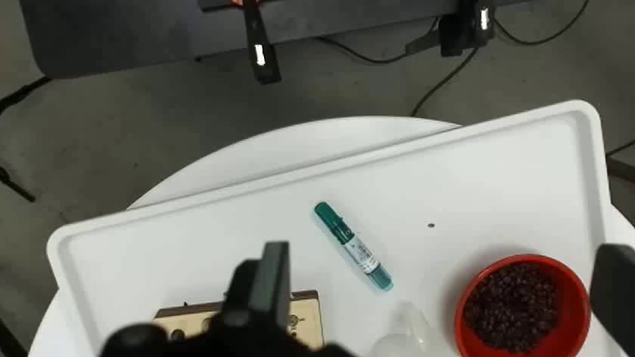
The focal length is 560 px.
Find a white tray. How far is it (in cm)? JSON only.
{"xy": [500, 179], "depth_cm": 67.4}
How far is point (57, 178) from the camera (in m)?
1.44
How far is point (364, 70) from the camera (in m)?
1.44
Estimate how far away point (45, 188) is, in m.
1.45
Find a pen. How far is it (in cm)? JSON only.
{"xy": [368, 265], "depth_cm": 66.6}
